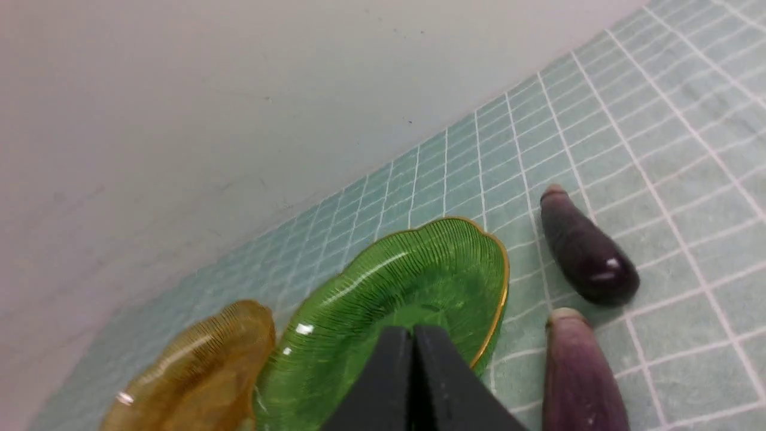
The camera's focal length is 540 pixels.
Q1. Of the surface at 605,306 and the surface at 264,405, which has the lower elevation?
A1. The surface at 605,306 is lower.

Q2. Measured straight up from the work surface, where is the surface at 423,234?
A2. It's 30 mm up.

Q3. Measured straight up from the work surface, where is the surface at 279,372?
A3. Its height is 29 mm.

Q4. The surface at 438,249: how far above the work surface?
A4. Its height is 17 mm.

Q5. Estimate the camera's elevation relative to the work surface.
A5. It's 274 mm up.

